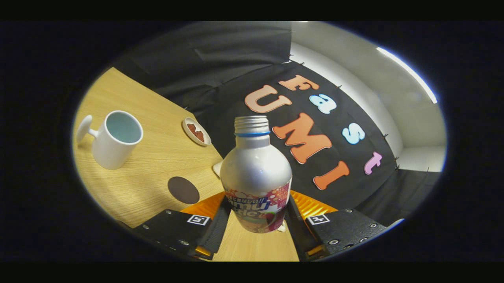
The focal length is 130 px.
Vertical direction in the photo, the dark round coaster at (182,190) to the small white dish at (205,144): up.
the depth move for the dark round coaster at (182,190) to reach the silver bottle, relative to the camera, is closer
